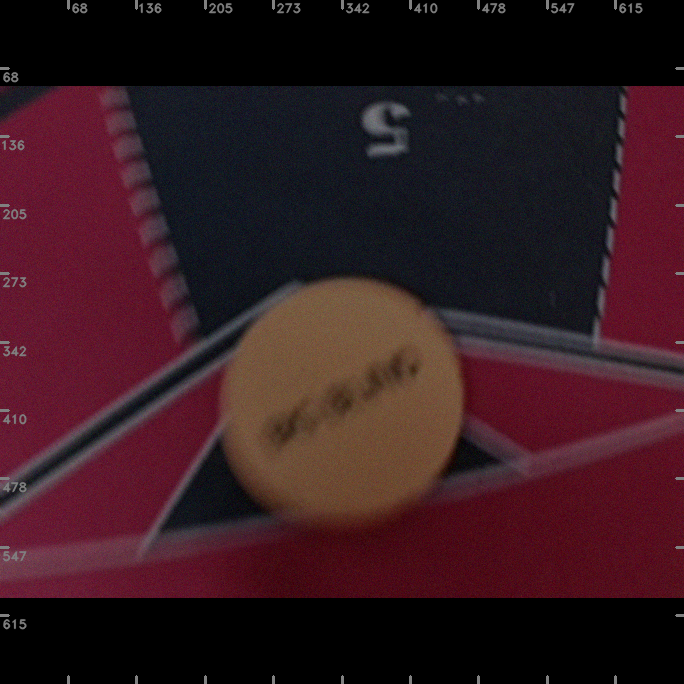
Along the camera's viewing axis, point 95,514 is 0.131 m out.
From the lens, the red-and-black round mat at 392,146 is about 0.145 m away.
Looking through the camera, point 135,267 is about 0.140 m away.
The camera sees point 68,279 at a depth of 0.140 m.
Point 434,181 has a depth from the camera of 0.144 m.
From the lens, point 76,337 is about 0.138 m away.
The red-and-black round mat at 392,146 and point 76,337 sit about 0.084 m from each other.
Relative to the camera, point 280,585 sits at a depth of 0.130 m.
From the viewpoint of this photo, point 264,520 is 0.132 m away.
